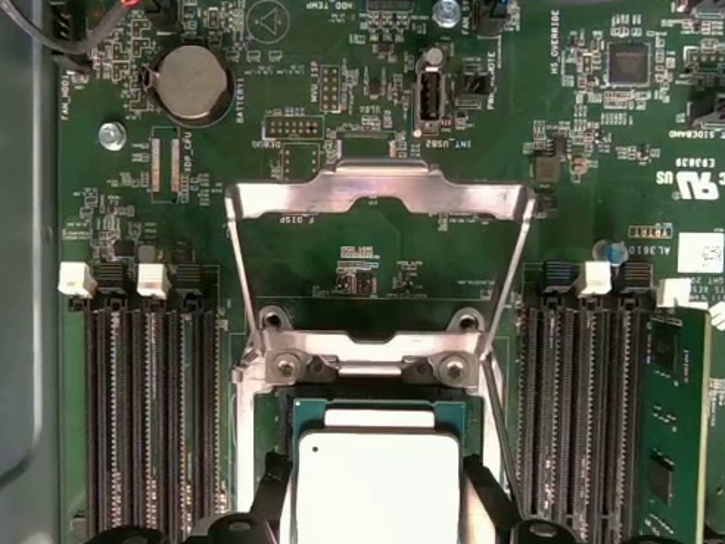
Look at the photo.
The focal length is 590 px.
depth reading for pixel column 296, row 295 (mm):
169
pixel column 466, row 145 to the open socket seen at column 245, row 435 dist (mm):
106
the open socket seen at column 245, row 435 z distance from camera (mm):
168
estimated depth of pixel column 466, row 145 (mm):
169
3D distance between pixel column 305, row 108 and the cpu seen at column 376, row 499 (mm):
109
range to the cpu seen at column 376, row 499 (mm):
150
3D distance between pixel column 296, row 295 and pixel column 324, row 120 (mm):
51
